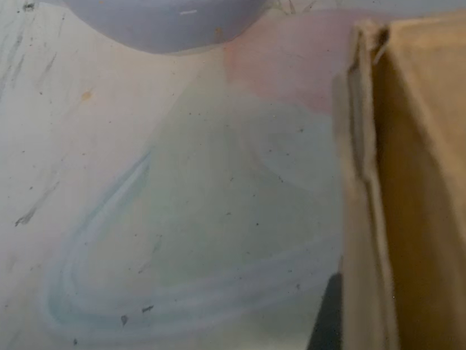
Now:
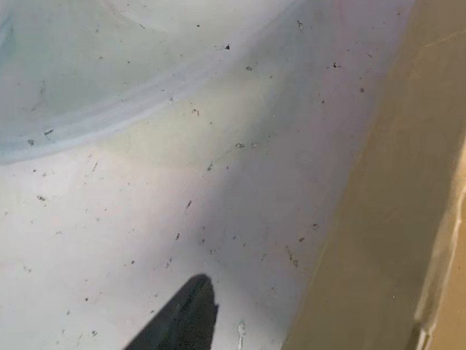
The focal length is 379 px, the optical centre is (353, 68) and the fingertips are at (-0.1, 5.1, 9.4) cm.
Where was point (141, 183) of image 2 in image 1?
out of view
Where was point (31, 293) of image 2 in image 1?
out of view
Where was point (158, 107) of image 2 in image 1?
[280, 296]
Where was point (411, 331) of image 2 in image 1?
out of view
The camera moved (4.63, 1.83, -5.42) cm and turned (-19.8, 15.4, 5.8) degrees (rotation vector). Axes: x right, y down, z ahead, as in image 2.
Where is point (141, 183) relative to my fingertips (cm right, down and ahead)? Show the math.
Match in image 1: out of view, so can't triangulate
Depth ≈ 22.6 cm
Right of the camera ≈ -12.6 cm
Down from the camera ≈ 6.3 cm
Offset = (right, down, depth) − fingertips = (-12.6, 6.3, 22.6) − (-0.1, 5.1, 9.4) = (-12.5, 1.2, 13.2) cm
Would the fingertips close on that exact spot? no
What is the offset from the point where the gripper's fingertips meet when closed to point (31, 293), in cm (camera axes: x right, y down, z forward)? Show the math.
Match in image 1: out of view, so can't triangulate
Depth ≈ 19.9 cm
Right of the camera ≈ -16.9 cm
Down from the camera ≈ 10.9 cm
Offset = (right, down, depth) − fingertips = (-16.9, 10.9, 19.9) − (-0.1, 5.1, 9.4) = (-16.8, 5.8, 10.5) cm
Would the fingertips close on that exact spot? no
